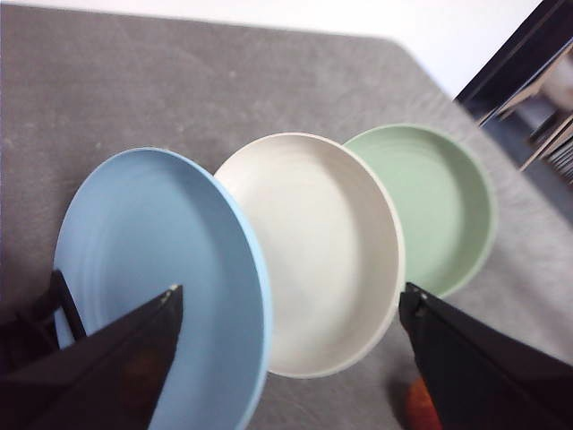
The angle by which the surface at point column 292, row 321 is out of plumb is 34 deg.
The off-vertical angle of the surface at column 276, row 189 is 23 deg.
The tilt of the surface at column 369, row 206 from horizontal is 87 deg.
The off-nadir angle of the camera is 45 deg.
